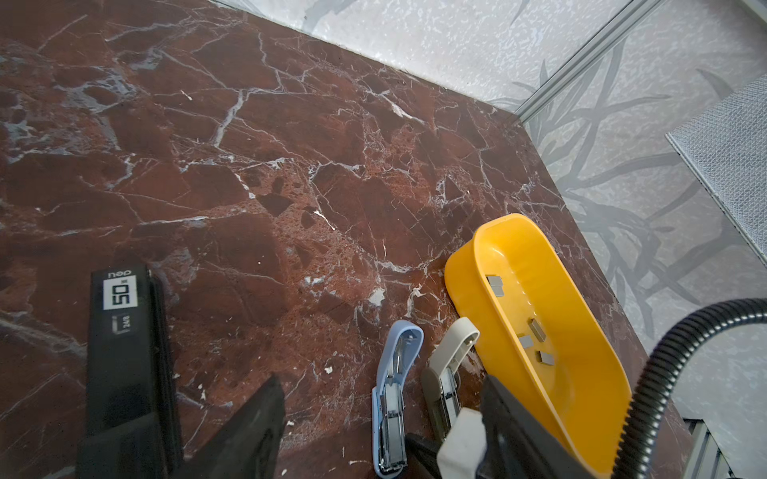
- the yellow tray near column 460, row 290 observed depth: 11.7 inches
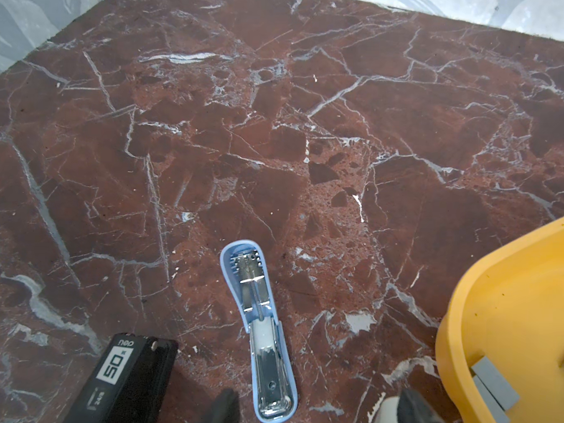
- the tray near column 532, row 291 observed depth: 7.9 inches
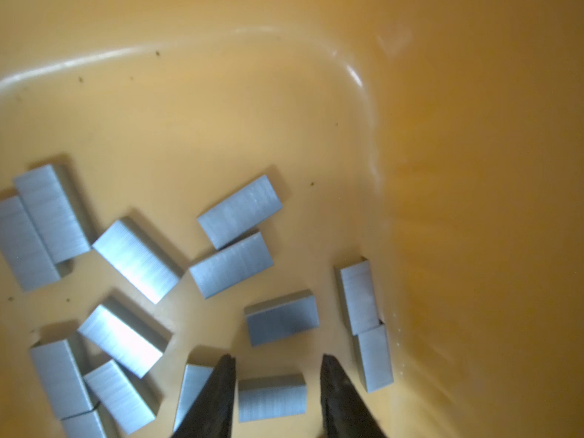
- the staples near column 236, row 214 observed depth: 3.4 inches
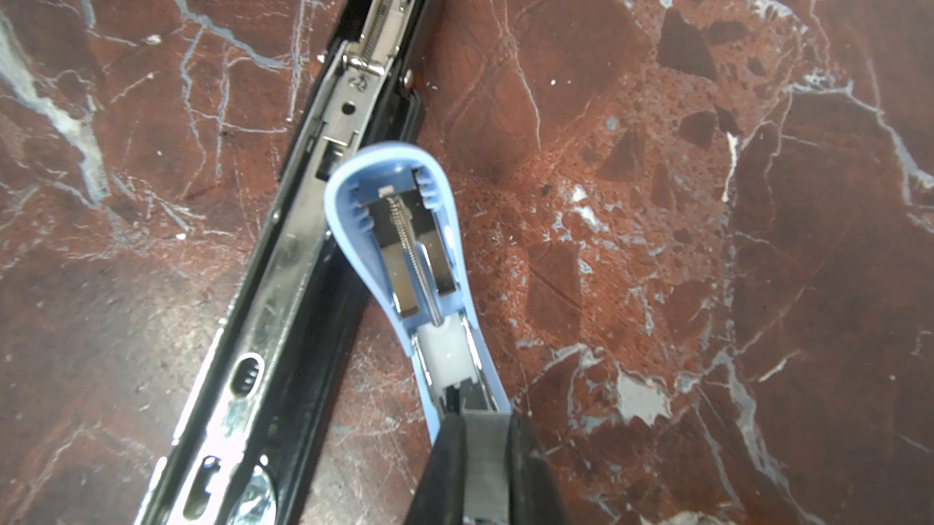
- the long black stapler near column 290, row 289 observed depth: 3.8 inches
